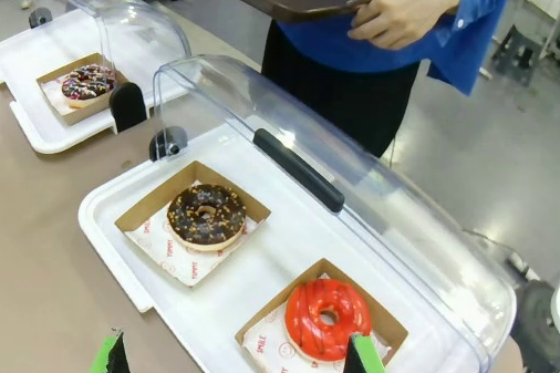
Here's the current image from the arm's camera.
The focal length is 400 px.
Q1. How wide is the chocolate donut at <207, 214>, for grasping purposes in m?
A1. 0.093

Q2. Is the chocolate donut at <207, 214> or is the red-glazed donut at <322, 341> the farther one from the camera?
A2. chocolate donut

